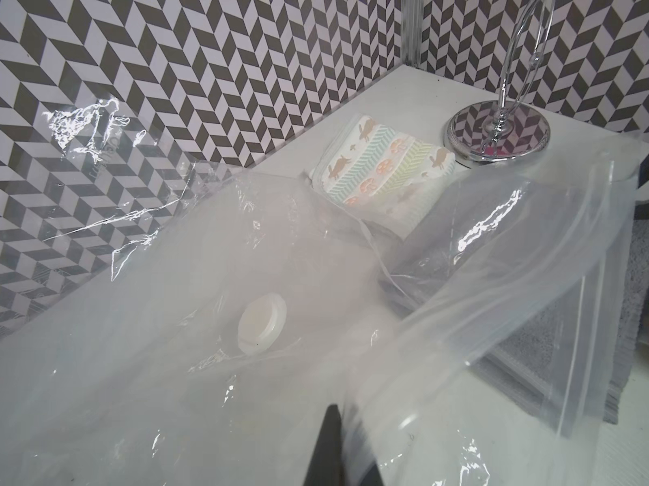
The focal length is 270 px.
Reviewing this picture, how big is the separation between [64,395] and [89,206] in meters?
0.24

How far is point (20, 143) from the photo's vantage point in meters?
0.32

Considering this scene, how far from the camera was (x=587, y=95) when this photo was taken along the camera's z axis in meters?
0.47

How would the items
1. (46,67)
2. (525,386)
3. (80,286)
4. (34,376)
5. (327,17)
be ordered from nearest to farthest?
(525,386)
(46,67)
(34,376)
(80,286)
(327,17)

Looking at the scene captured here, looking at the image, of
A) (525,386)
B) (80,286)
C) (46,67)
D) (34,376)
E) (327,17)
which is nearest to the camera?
(525,386)

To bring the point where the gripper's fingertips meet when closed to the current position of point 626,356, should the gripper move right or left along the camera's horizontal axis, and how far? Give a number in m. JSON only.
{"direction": "right", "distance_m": 0.262}

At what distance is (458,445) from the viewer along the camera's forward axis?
231 millimetres

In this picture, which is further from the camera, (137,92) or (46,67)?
(137,92)

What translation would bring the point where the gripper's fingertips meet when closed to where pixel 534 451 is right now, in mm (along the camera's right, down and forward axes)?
(177, 111, 129)

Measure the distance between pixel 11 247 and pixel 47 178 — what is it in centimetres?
10.3

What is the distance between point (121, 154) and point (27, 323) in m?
0.29

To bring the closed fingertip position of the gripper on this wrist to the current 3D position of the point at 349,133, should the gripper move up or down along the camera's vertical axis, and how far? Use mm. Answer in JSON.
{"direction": "up", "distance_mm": 227}

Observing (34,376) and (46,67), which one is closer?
(46,67)

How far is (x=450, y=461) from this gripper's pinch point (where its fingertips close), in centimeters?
20.9

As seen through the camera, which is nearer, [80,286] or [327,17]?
[80,286]

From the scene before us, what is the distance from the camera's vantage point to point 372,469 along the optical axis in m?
0.06

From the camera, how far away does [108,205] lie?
41.5 centimetres

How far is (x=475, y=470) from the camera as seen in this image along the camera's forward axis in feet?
0.72

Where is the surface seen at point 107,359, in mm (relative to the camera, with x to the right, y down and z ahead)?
(-286, 145, 350)

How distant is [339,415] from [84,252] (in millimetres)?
511

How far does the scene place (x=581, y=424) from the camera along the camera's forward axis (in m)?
0.22

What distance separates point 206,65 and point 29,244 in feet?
1.13

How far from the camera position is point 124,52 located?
0.35 meters

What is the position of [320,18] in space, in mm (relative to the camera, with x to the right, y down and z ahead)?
(-7, -372, 497)

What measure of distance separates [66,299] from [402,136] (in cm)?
58.4

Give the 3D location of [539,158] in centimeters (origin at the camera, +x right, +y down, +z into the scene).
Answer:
(31.4, -11.6, 40.5)

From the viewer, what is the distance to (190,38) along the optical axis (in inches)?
15.18
